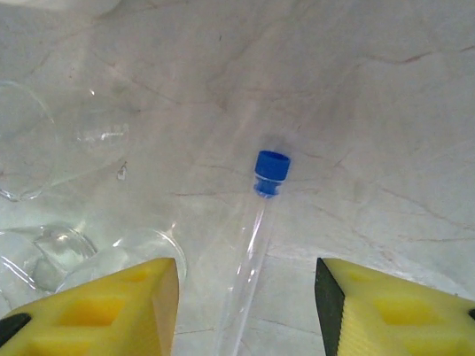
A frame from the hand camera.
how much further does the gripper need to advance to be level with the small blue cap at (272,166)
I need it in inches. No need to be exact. Looks like 3 inches.
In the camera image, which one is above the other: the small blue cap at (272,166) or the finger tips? In the camera image, the small blue cap at (272,166) is above the finger tips.
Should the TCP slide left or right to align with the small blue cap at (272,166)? Going by the photo, right.
